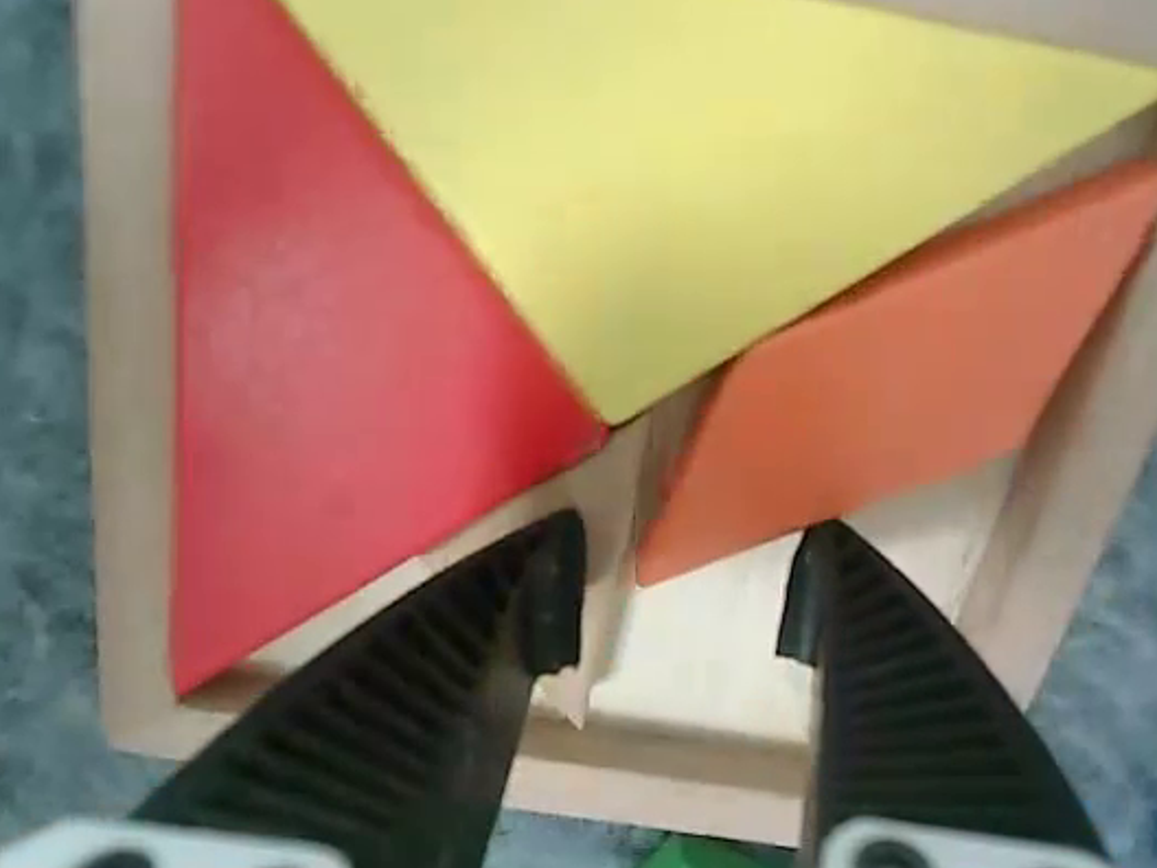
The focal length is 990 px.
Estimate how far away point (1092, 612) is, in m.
0.152
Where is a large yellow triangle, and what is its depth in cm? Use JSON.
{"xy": [667, 161], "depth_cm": 12.4}
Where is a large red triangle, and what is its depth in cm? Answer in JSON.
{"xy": [318, 382], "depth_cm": 14.3}
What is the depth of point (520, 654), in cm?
11.2
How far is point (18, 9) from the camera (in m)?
0.133
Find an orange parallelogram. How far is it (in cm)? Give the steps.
Location: (908, 382)
Edges: (641, 535), (1145, 247)
Span in the image = √((1145 − 641)² + (535 − 247)²) = 580 px
True span ≈ 7.7 cm
Depth = focal length × true span / span in the image = 990 × 7.7 / 580 = 13.1 cm
